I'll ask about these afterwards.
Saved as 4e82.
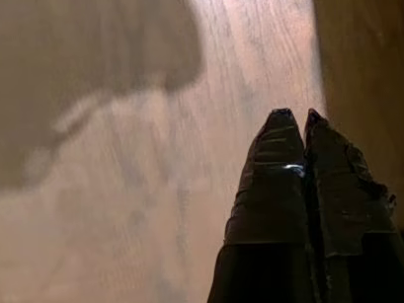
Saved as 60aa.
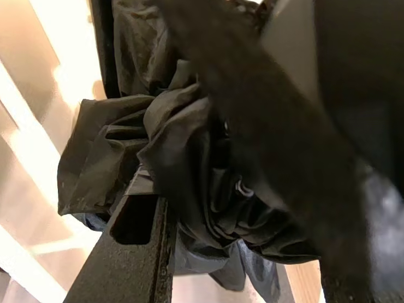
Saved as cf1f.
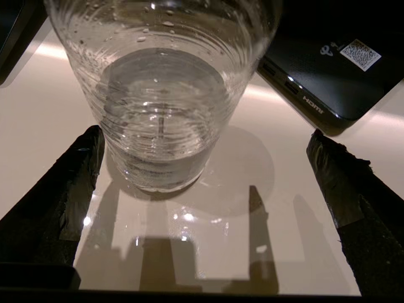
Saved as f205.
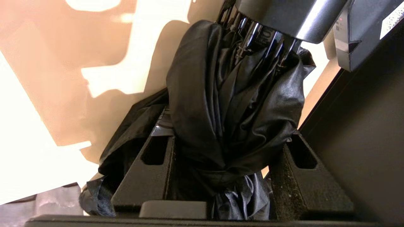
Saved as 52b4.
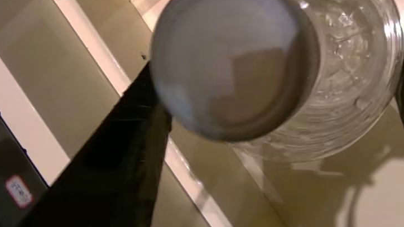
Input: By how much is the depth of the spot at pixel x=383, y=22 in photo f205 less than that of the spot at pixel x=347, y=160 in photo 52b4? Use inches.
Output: 3.7 inches
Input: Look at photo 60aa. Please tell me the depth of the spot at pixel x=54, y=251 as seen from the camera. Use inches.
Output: 9.0 inches
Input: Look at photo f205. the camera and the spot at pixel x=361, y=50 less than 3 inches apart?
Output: no
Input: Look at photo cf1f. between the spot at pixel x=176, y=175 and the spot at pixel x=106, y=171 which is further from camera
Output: the spot at pixel x=106, y=171
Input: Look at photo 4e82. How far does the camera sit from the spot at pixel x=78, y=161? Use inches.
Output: 20.4 inches
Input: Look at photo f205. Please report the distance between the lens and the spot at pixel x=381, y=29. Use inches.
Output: 6.2 inches
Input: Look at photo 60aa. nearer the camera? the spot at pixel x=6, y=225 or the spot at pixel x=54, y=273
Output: the spot at pixel x=6, y=225
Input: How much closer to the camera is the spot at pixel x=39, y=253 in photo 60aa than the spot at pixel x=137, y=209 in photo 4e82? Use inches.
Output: 12.7 inches
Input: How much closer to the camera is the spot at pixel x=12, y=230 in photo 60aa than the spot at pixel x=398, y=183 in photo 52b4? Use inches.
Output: 1.7 inches
